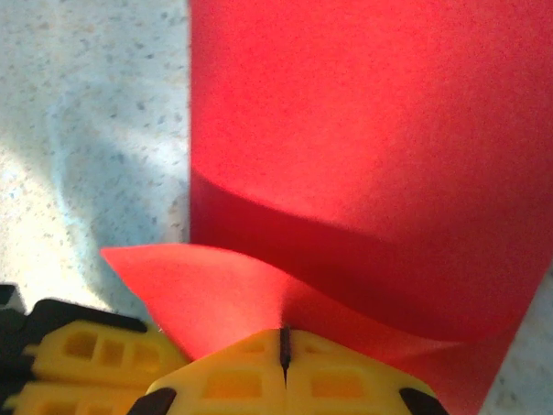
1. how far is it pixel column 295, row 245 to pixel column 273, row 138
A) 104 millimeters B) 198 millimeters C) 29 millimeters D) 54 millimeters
C) 29 millimeters
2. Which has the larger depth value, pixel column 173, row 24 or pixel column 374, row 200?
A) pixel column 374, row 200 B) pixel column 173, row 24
B) pixel column 173, row 24
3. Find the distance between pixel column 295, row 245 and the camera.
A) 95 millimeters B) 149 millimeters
A) 95 millimeters
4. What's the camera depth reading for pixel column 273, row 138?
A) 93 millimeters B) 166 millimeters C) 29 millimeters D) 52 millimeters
A) 93 millimeters
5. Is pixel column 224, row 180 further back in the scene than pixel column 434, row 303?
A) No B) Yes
B) Yes
